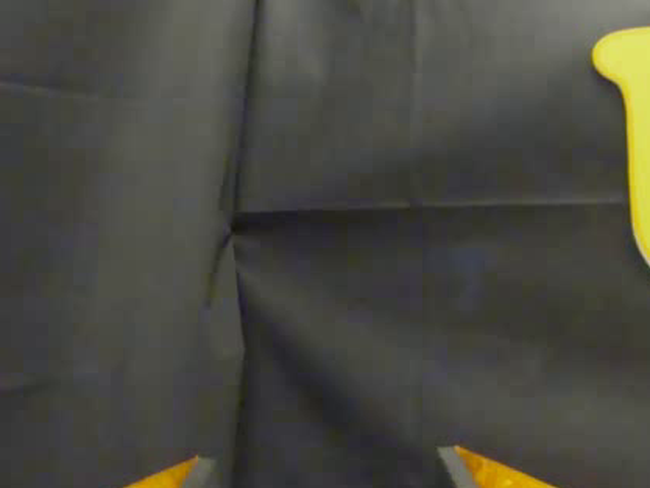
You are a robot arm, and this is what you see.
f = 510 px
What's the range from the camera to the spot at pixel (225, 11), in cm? Approx. 79.4 centimetres
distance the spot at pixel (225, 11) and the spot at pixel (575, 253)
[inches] Approx. 28.7 inches
